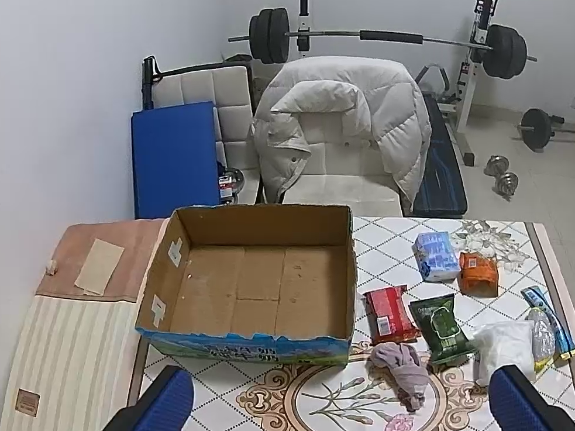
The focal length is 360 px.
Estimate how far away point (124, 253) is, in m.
0.683
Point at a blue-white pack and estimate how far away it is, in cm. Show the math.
Position in the image: (435, 255)
Edges: (428, 232), (443, 283)
Apparent size = sqrt((443 - 428)**2 + (283 - 232)**2) = 53 px
Physical size ~ 10.3 cm
Depth = focal length * physical size / apparent size = 360 * 10.3 / 53 = 70.0 cm
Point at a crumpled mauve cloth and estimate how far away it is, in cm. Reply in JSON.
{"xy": [403, 372], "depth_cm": 51.7}
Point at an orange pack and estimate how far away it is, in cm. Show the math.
Position in the image: (478, 272)
Edges: (477, 298), (480, 253)
Apparent size = sqrt((480 - 477)**2 + (298 - 253)**2) = 45 px
Physical size ~ 8.5 cm
Depth = focal length * physical size / apparent size = 360 * 8.5 / 45 = 68.0 cm
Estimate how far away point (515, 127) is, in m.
2.296
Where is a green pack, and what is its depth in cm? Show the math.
Position in the image: (441, 326)
Edges: (422, 335), (458, 323)
Apparent size = sqrt((458 - 422)**2 + (335 - 323)**2) = 38 px
Physical size ~ 6.4 cm
Depth = focal length * physical size / apparent size = 360 * 6.4 / 38 = 60.6 cm
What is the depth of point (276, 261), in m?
0.670
